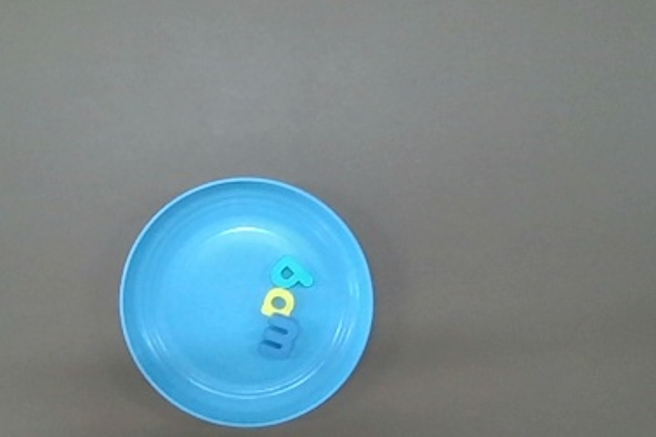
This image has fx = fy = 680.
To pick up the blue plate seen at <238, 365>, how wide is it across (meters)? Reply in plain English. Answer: 0.196 m wide.
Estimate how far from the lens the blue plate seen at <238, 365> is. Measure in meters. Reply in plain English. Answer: Roughly 0.550 m.
